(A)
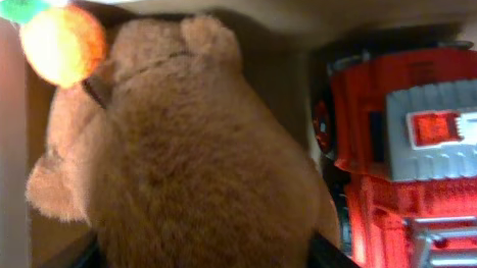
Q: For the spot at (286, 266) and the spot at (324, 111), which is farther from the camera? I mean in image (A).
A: spot at (324, 111)
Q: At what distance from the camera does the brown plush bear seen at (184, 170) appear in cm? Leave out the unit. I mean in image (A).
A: 7.9
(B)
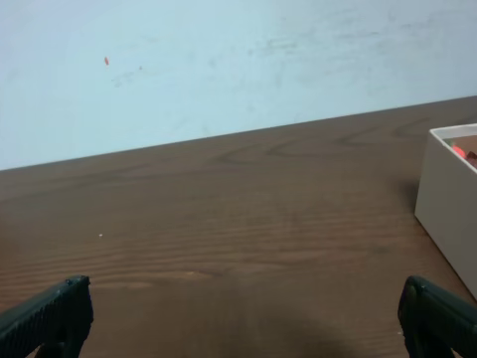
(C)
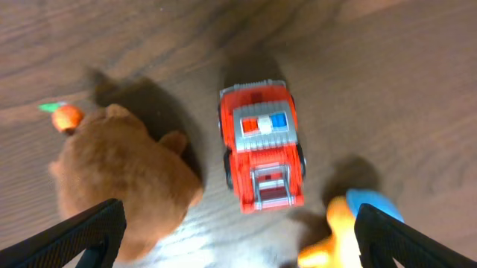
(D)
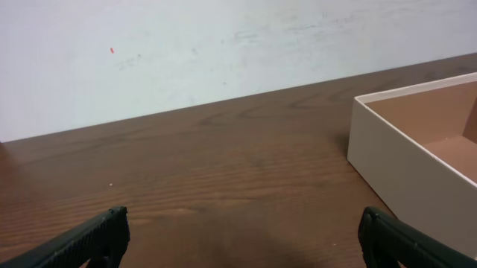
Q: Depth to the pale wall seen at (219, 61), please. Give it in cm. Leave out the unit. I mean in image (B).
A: 54.0
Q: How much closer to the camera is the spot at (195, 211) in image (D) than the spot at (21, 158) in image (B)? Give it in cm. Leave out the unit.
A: 30.6
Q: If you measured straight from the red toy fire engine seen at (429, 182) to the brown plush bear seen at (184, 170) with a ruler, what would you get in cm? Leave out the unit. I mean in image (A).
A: 8.0
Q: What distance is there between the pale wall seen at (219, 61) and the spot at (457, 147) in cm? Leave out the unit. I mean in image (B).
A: 37.8
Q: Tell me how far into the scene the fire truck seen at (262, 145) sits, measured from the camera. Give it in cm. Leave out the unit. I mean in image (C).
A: 15.3
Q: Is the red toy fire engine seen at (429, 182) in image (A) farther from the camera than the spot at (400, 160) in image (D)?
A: no
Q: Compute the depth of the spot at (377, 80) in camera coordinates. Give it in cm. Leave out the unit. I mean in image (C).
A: 21.7
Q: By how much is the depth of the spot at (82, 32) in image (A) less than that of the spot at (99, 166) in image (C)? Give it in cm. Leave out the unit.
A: 6.5
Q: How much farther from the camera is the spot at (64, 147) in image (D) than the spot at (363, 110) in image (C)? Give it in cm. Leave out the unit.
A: 31.1
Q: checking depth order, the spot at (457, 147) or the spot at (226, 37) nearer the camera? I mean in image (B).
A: spot at (457, 147)
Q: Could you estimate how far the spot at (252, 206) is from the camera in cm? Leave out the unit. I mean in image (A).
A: 7.9
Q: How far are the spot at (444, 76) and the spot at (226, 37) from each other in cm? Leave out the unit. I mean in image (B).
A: 39.4
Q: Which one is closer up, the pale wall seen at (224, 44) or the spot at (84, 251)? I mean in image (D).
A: spot at (84, 251)
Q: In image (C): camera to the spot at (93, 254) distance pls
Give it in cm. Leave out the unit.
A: 8.3
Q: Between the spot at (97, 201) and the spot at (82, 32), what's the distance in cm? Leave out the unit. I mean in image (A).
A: 4.6
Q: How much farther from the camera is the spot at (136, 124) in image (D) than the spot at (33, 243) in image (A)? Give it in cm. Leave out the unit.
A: 48.0
